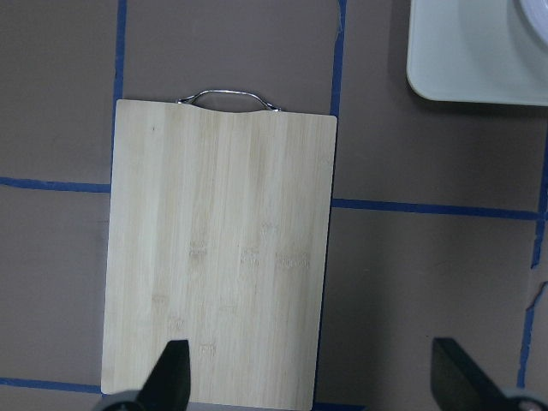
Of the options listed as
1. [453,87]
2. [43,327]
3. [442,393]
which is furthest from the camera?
[43,327]

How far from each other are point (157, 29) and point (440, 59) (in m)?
0.308

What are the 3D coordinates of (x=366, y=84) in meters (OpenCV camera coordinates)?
(0.097, -0.131, 0.431)

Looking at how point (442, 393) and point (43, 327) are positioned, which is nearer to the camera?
point (442, 393)

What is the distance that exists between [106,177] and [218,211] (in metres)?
0.133

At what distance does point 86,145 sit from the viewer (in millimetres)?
442

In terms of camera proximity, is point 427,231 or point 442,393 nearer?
point 442,393

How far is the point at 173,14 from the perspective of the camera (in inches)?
16.96

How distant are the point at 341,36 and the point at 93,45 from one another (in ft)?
0.890

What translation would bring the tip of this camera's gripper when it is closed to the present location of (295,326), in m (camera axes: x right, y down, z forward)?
(0.008, 0.078, 0.284)

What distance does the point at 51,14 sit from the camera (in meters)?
0.434

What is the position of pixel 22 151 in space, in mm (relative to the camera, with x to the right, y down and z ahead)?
(-287, -60, 444)

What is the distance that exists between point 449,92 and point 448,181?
9.6 cm

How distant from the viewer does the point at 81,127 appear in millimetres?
441

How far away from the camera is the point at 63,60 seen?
0.436m

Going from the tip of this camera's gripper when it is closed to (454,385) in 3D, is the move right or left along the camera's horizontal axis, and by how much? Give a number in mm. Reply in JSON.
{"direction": "right", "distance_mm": 45}

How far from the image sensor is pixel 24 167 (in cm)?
44.5

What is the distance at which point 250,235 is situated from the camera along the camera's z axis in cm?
43.9

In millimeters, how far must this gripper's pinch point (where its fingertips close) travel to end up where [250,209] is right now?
285

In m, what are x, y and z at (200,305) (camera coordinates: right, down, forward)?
(-0.086, 0.112, 0.443)

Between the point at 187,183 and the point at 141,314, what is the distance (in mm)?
156

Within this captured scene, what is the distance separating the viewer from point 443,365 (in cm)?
13.5

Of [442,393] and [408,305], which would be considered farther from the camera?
[408,305]

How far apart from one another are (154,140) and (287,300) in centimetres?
22.9

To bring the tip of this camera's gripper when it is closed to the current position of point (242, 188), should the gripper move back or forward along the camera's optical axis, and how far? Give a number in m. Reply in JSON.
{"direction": "forward", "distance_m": 0.275}

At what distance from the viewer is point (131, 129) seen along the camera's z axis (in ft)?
1.417

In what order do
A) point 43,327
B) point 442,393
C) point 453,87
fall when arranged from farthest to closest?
point 43,327
point 453,87
point 442,393
